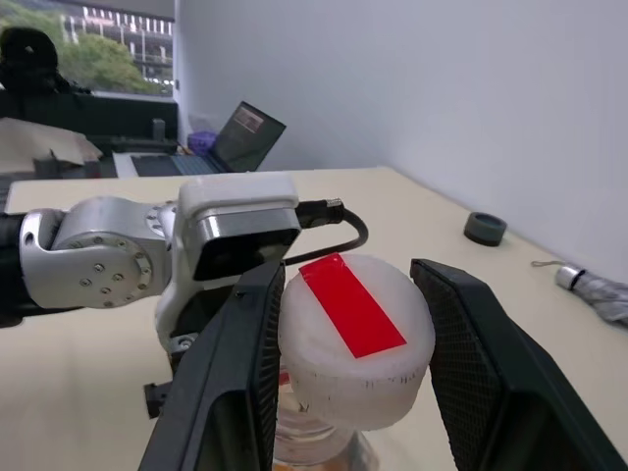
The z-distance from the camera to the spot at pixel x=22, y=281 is 20.4 centimetres.
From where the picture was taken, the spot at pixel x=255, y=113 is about 117.8 centimetres away.
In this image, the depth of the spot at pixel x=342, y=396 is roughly 7.8 centimetres.
